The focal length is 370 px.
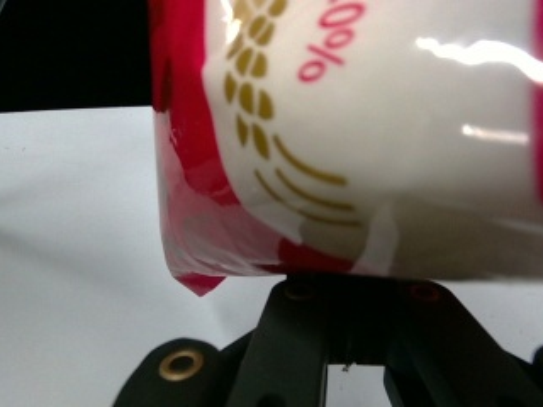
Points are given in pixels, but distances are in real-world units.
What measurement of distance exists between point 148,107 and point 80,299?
26.1 centimetres

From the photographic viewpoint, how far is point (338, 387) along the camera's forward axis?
14.8cm

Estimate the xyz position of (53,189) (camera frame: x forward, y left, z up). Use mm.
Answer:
(262, 147, 10)

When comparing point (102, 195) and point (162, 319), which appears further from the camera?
point (102, 195)

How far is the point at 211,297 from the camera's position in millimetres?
187

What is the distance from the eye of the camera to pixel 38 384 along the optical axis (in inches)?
5.84

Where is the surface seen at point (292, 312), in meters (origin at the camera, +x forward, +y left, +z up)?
(0.067, -0.004, -0.020)

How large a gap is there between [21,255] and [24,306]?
0.039 metres

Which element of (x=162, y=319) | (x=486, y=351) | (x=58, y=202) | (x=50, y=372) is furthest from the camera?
(x=58, y=202)

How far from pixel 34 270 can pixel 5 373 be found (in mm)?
59

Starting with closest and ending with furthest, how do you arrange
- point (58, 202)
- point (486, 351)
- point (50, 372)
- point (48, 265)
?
point (486, 351) → point (50, 372) → point (48, 265) → point (58, 202)

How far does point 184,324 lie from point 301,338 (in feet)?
0.413

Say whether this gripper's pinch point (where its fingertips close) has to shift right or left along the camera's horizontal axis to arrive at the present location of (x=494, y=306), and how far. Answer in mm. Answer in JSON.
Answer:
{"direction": "right", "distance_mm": 103}

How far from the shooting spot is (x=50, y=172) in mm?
281

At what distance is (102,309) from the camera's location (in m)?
0.179

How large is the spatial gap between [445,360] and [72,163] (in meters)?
0.302

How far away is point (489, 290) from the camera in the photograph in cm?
20.0

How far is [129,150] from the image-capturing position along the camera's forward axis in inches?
12.42

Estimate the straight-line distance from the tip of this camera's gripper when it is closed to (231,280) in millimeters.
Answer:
100

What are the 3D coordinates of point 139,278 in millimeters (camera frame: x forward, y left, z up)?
(196, 67, -39)

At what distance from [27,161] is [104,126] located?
7.7 cm

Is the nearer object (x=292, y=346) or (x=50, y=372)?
(x=292, y=346)

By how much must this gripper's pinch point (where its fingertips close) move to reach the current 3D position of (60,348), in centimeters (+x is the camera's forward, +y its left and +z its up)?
(5.0, 10.6, -5.4)

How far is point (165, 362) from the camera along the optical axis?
0.058 meters

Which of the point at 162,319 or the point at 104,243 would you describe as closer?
the point at 162,319

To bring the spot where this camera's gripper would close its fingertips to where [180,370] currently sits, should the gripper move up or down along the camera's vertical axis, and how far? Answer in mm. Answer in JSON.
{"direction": "down", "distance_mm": 19}

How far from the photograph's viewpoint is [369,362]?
0.075 meters
